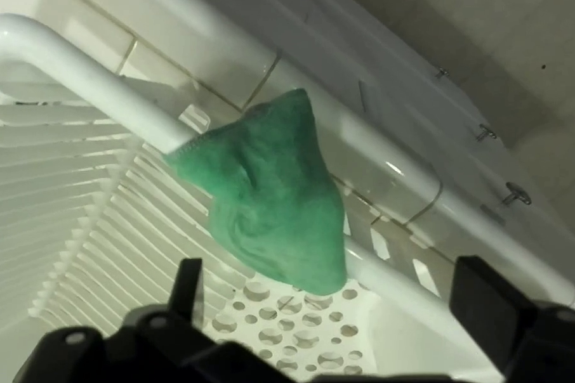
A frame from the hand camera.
Please report the distance between the lens and the green towel at <253, 161>. Use meters. Digits only. Answer: 0.228
Would you mind estimating how wide the green towel at <253, 161> is (meters)? Digits only. Answer: 0.071
How long is the green towel at <253, 161> please (meters)? Digits only. Answer: 0.104
